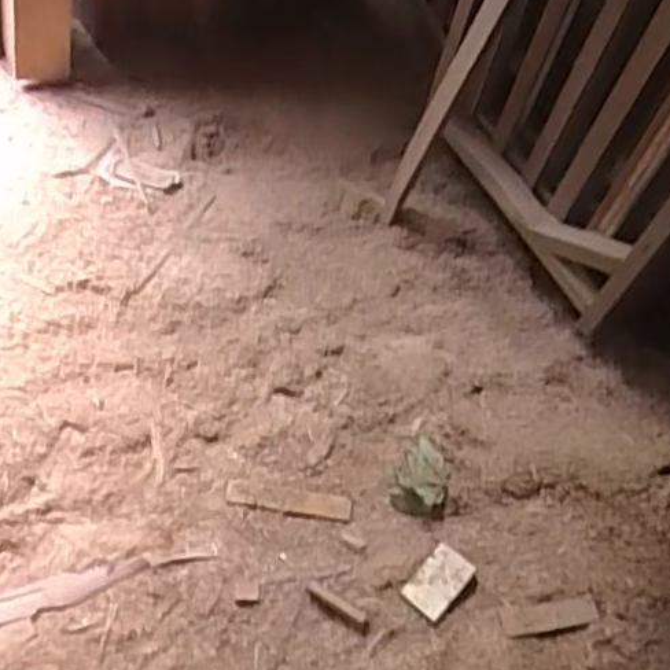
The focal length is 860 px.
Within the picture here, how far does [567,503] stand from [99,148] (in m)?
0.975

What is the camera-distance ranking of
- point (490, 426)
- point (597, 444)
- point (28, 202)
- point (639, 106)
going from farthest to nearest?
1. point (28, 202)
2. point (490, 426)
3. point (597, 444)
4. point (639, 106)

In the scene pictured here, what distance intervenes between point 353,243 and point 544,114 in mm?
382

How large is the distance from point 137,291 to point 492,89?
65.0 cm

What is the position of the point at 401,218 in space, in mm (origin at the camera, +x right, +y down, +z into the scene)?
(111, -194, 1443)

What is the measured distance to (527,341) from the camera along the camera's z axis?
1376 mm

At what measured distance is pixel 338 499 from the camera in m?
1.264

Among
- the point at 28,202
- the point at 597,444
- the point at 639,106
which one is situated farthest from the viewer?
the point at 28,202

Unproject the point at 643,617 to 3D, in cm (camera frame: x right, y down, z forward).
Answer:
(38.6, 35.3, 110.0)

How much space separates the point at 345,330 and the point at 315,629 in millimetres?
468

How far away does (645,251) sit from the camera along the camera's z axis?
44.69 inches

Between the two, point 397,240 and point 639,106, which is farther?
point 397,240

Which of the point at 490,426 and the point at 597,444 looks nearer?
the point at 597,444

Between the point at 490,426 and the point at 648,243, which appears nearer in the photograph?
the point at 648,243

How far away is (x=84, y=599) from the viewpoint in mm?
1197

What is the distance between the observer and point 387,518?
4.069ft

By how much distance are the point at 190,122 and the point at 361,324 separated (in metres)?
0.482

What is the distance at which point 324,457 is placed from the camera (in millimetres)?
1300

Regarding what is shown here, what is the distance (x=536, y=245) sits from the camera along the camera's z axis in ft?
4.416

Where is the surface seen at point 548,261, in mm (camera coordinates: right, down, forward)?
(332, -115, 1352)

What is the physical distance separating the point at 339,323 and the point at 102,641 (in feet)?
1.947

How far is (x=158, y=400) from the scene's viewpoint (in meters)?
1.338

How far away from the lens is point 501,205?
1366mm
